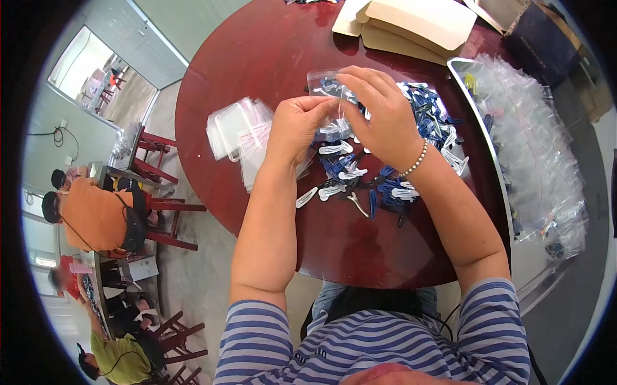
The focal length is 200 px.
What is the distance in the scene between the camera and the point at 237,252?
255 millimetres

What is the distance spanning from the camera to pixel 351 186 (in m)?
0.32

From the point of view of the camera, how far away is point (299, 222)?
1.090ft

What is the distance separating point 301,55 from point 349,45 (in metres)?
0.13

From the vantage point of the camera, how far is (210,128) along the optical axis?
1.228 ft

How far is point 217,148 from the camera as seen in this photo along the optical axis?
1.195 ft

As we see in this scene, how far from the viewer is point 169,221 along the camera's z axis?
143.8cm

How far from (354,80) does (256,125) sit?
25.0cm

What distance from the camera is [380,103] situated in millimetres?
186

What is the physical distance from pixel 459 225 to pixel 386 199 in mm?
128

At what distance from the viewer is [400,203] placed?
30.6cm

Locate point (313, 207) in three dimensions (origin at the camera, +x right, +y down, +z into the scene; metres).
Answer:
(-0.020, 0.024, 0.324)

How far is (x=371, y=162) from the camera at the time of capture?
0.33 metres

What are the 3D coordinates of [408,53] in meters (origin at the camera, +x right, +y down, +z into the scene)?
(0.205, -0.346, 0.367)

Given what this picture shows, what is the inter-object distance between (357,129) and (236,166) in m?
0.25

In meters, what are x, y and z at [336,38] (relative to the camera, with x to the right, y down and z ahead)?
(0.031, -0.423, 0.419)
